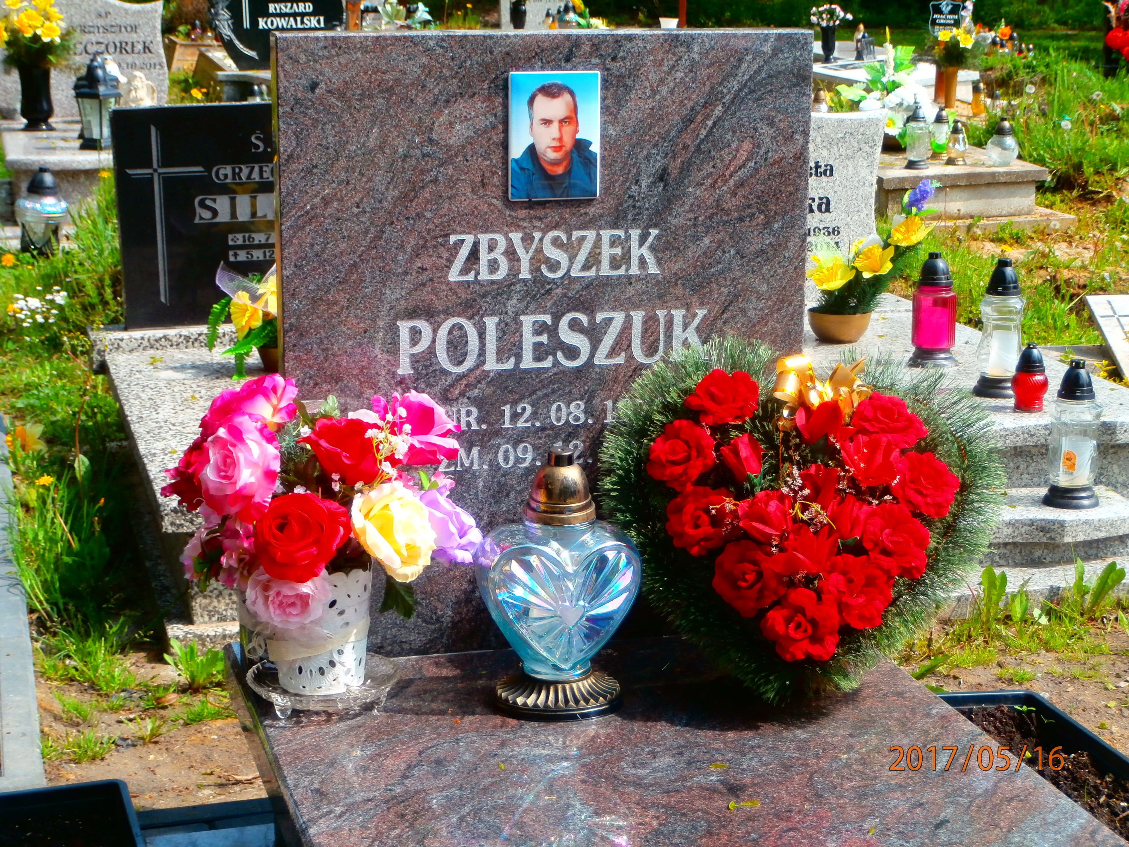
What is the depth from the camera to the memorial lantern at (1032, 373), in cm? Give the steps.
Opposite edges: (1029, 342), (1033, 411)
Real span across the line of sight ~ 14.8 cm
Span in the image = sqrt((1033 - 1029)**2 + (411 - 342)**2) = 69 px
Focal length ~ 2210 px
Distance = focal length * real span / span in the image = 2210 * 14.8 / 69 = 474.0 cm
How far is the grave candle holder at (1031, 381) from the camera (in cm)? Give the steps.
Opposite edges: (1030, 343), (1030, 412)
Real span across the line of sight ~ 14.9 cm
Span in the image = 412 - 343 = 69 px
Distance = focal length * real span / span in the image = 2210 * 14.9 / 69 = 477.2 cm
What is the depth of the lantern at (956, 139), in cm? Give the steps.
Opposite edges: (958, 119), (955, 165)
Real span across the line of sight ~ 21.7 cm
Span in the image = sqrt((958 - 955)**2 + (165 - 119)**2) = 46 px
Distance = focal length * real span / span in the image = 2210 * 21.7 / 46 = 1042.5 cm
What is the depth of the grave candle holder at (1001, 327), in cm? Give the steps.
Opposite edges: (1005, 258), (995, 398)
Real span across the line of sight ~ 31.1 cm
Span in the image = sqrt((1005 - 995)**2 + (398 - 258)**2) = 140 px
Distance = focal length * real span / span in the image = 2210 * 31.1 / 140 = 490.9 cm
